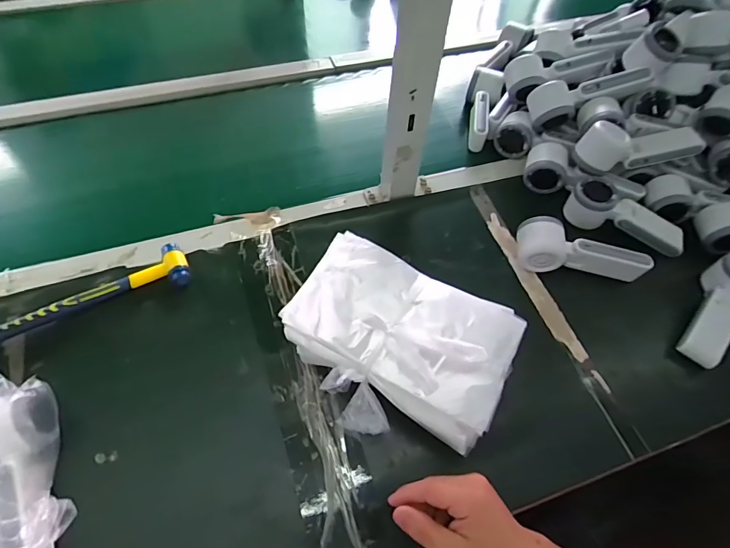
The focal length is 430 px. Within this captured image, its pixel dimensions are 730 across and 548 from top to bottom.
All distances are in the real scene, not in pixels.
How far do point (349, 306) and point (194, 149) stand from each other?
1.318 feet

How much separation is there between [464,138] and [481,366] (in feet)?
1.41

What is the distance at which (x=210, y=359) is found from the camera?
19.52 inches

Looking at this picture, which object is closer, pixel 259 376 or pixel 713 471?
pixel 259 376

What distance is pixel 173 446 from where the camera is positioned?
1.478ft

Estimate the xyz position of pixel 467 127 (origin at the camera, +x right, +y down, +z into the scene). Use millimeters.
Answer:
(177, -252, 737)

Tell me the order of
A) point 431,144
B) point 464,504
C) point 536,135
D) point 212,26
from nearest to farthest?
point 464,504 → point 536,135 → point 431,144 → point 212,26

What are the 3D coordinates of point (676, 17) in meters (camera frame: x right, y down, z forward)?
(0.465, -0.382, 0.638)

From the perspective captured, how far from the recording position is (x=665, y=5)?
2.183ft

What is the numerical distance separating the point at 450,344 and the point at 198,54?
6.318 feet

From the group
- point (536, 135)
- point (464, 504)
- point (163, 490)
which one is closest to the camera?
point (464, 504)

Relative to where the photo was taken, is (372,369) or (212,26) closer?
(372,369)

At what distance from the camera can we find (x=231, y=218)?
599 millimetres

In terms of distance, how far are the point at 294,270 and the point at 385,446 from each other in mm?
236

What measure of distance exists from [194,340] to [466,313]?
316mm

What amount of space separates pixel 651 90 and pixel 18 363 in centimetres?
88.2

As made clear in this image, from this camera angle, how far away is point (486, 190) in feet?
2.09

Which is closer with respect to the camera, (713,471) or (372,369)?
(372,369)

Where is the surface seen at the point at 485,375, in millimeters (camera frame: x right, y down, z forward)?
(124, 104, 441)

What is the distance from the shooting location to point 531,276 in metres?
0.56

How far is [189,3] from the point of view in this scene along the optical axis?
66.51 inches

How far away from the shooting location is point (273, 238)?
56.5 centimetres

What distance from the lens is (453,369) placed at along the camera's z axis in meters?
0.44
